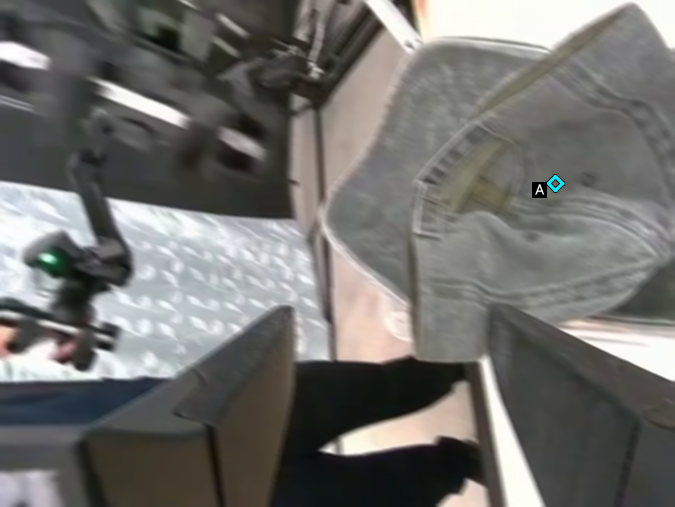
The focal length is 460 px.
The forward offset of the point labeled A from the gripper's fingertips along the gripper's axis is 3.9 in.
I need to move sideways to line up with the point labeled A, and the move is 3.0 in right.
